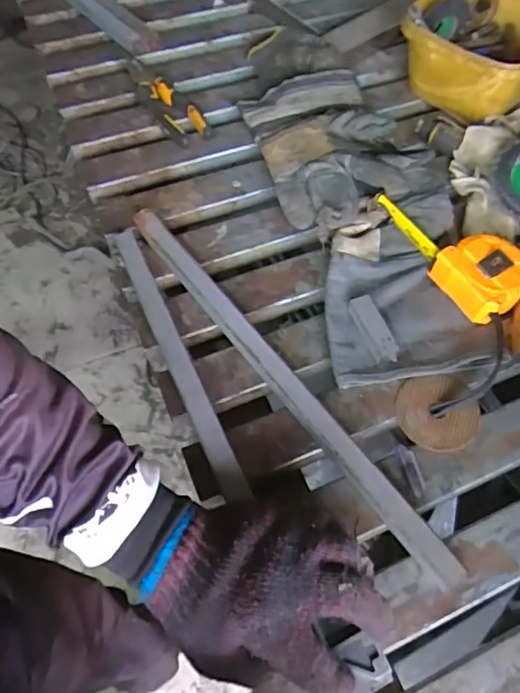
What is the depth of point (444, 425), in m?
0.471
